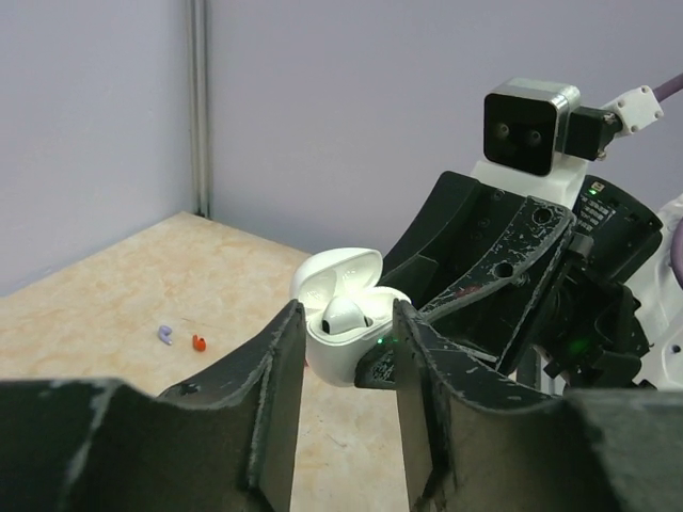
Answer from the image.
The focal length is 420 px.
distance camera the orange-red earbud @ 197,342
0.551 meters
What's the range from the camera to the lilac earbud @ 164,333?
0.565 meters
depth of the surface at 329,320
0.146 meters
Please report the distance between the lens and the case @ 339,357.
0.146 meters
